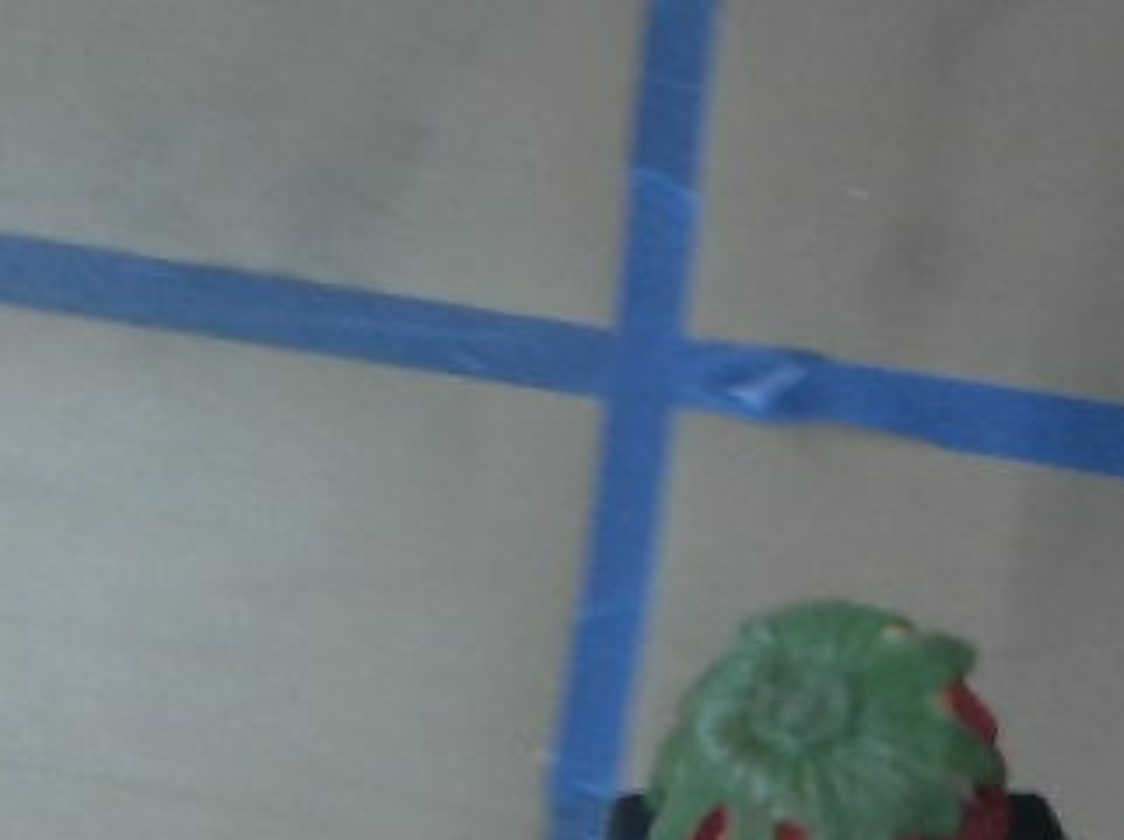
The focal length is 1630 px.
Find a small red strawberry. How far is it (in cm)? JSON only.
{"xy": [828, 771], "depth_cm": 13.3}
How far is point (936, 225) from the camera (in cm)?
22.1
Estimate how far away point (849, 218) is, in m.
0.221
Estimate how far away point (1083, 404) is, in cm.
22.2
